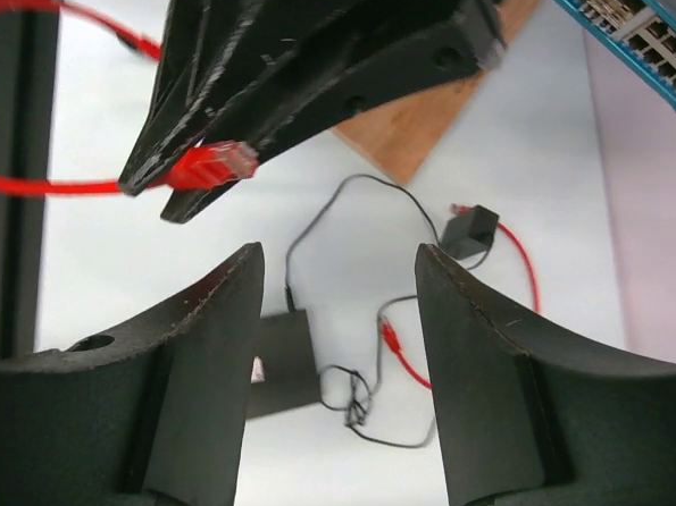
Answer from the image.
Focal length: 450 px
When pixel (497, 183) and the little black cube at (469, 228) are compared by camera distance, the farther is pixel (497, 183).
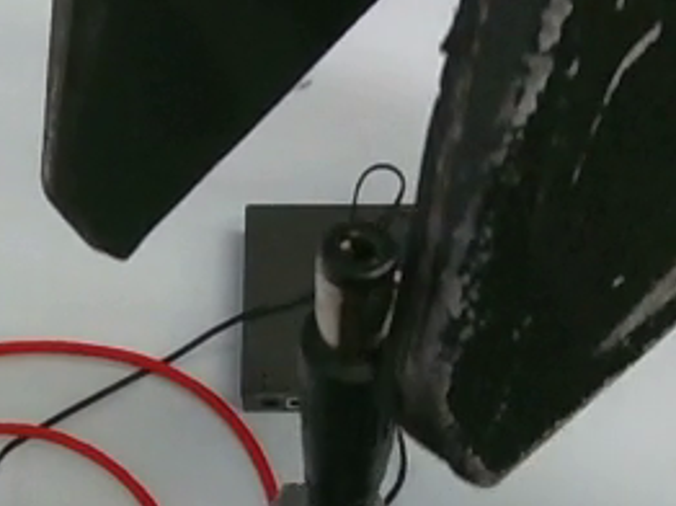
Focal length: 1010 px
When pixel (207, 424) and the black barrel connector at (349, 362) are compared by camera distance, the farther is pixel (207, 424).
